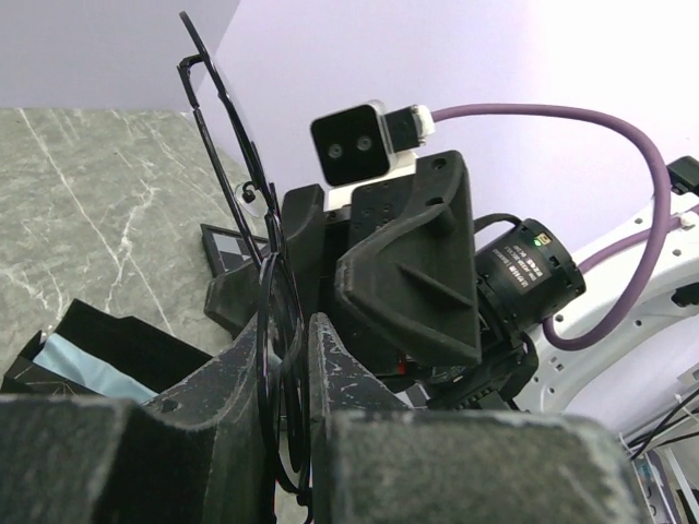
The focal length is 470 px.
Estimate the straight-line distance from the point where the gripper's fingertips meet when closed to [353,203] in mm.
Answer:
115

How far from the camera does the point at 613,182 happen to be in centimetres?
71.2

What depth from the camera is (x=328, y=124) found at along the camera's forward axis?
270 mm

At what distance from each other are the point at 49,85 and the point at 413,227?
69.3 cm

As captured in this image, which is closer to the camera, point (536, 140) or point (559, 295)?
point (559, 295)

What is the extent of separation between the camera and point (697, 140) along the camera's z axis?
26.20 inches

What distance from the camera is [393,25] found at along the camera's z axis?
763 millimetres

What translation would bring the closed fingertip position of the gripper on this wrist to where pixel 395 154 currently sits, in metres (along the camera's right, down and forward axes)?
(0.043, -0.079, 0.122)

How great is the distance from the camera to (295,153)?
88.2 centimetres

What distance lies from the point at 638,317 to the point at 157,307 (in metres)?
0.47

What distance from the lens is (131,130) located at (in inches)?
29.71

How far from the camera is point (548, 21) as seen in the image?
0.69 meters

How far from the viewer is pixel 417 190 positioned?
0.21m

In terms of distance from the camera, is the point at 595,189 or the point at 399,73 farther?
the point at 399,73

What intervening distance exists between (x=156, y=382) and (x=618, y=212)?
0.67 m

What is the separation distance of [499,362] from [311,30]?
706 mm

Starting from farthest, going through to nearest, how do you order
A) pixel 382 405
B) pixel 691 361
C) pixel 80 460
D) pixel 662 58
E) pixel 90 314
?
pixel 691 361, pixel 662 58, pixel 90 314, pixel 382 405, pixel 80 460

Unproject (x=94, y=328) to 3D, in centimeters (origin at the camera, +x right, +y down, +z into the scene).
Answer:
(-23.5, 6.1, 41.7)

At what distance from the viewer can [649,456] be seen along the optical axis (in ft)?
2.60

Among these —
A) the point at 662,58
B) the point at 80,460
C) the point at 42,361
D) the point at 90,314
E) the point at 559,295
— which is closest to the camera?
the point at 80,460

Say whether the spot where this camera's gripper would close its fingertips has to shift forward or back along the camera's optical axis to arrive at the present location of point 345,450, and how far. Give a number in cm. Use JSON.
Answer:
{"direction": "back", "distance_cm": 11.4}

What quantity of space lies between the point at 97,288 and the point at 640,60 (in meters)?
0.75

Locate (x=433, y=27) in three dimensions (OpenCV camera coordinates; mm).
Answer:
(129, -365, 743)

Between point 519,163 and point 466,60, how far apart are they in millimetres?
178

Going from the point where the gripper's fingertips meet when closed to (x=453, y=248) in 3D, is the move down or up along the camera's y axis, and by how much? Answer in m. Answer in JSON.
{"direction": "up", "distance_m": 0.024}

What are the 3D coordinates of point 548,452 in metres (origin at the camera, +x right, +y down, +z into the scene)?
(0.014, 0.013, 0.033)

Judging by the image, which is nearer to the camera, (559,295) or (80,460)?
(80,460)
